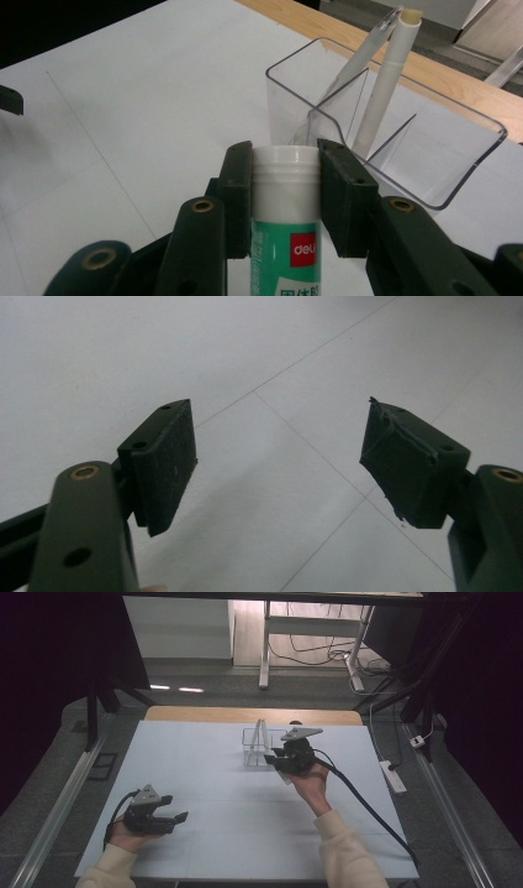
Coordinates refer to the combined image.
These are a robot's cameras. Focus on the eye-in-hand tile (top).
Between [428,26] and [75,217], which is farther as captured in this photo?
[428,26]

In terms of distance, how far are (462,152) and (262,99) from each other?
0.652 feet

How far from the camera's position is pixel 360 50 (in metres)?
0.17

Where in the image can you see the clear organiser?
(394, 123)

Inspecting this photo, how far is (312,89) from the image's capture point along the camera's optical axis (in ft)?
0.71

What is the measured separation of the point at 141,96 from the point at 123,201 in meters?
0.14

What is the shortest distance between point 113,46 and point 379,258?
1.443 feet

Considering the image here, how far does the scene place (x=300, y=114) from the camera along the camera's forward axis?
6.74 inches

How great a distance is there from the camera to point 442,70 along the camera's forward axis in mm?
352

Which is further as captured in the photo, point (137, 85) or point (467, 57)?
point (467, 57)

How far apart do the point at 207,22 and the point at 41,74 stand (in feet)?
0.79

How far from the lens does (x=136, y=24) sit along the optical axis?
42.3cm

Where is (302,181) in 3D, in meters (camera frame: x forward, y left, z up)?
(0.090, -0.014, -0.012)

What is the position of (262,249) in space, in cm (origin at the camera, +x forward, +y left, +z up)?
(8.9, 0.0, -3.4)

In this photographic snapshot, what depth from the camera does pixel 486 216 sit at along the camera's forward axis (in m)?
0.21

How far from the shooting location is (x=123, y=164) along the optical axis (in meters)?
0.27

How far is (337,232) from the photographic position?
3.15 inches

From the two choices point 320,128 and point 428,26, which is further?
point 428,26

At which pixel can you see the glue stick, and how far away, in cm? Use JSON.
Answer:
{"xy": [285, 204], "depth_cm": 8.9}
